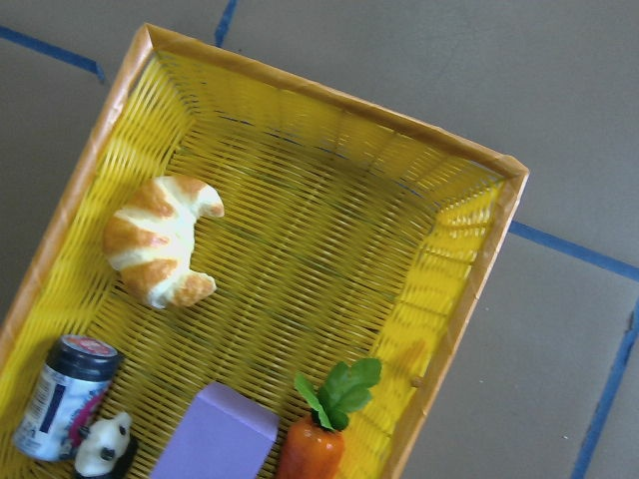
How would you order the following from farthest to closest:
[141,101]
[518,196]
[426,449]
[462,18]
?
[462,18] → [426,449] → [141,101] → [518,196]

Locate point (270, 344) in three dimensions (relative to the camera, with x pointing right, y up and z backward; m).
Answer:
(-0.040, -0.084, -0.363)

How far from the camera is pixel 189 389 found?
35.9 centimetres

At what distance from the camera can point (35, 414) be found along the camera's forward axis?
12.41 inches

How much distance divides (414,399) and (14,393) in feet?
0.917

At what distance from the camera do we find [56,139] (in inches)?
15.21

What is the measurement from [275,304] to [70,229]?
0.155m

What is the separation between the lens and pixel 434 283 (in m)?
0.334

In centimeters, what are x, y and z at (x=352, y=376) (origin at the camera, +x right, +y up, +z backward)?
(2.3, -10.0, -33.4)

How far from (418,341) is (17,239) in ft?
1.088

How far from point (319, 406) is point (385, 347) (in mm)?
74

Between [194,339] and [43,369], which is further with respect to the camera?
[194,339]

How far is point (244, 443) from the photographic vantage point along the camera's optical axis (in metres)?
0.297

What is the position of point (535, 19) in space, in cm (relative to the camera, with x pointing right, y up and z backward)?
(17.7, 18.1, -38.0)

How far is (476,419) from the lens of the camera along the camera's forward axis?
1.180ft

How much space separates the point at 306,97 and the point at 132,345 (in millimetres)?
232

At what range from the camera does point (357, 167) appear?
36.8 centimetres

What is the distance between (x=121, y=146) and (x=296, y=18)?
7.06 inches

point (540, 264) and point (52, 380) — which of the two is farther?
point (540, 264)

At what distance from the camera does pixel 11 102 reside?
1.282ft

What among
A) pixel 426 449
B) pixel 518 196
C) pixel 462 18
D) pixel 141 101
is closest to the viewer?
pixel 518 196

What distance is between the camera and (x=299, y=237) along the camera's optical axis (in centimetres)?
36.5

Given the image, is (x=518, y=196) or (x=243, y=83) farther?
(x=243, y=83)
